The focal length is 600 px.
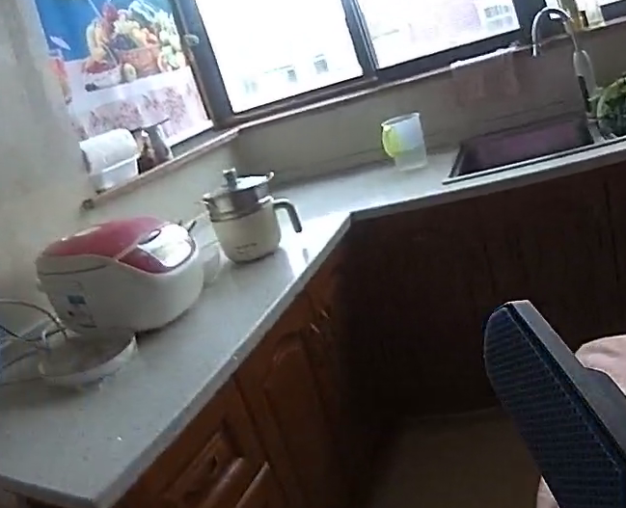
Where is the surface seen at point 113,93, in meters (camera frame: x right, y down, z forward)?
(-0.669, -0.531, 1.869)

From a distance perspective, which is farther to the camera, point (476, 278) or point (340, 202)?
point (340, 202)

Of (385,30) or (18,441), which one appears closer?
(18,441)

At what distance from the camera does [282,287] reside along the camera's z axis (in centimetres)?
127.5

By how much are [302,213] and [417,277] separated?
0.398 meters

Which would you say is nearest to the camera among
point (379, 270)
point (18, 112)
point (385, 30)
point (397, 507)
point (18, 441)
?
point (18, 441)

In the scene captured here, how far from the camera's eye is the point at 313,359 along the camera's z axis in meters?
1.358

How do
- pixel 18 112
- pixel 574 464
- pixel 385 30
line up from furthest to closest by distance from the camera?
1. pixel 385 30
2. pixel 18 112
3. pixel 574 464

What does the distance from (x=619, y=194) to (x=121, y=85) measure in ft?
5.261

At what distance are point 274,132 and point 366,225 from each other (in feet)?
2.588

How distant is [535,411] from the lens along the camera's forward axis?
9.8 cm

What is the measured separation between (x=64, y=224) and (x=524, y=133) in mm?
1410

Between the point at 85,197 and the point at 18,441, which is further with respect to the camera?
the point at 85,197

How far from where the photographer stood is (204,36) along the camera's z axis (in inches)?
91.75

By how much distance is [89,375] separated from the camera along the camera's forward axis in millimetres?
1016

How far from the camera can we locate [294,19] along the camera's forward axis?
2.221 m

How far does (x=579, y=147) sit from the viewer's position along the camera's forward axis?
154.9 cm

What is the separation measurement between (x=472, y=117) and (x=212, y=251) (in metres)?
1.029

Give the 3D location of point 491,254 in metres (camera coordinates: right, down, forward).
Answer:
(0.478, 0.015, 1.556)

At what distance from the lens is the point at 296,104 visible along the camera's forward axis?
7.522 feet

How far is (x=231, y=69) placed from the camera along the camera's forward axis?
7.825 feet

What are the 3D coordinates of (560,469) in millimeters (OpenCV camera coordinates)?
(41, 37, 88)

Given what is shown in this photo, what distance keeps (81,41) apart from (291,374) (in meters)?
1.267
